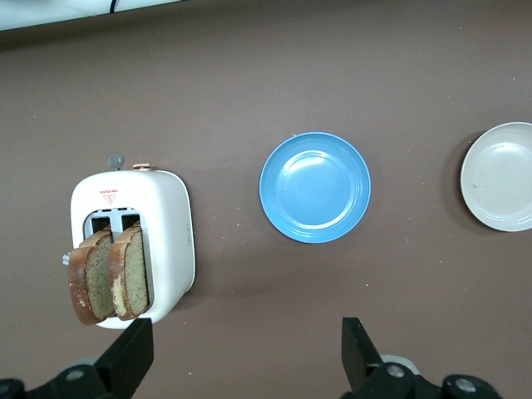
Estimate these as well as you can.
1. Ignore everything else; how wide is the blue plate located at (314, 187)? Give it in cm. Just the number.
19.9
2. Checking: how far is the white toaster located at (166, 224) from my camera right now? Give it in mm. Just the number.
453
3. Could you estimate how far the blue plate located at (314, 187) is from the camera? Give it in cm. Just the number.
59.1
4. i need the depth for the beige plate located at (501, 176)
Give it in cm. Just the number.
59.4
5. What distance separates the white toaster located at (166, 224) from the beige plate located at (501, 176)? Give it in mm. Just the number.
600
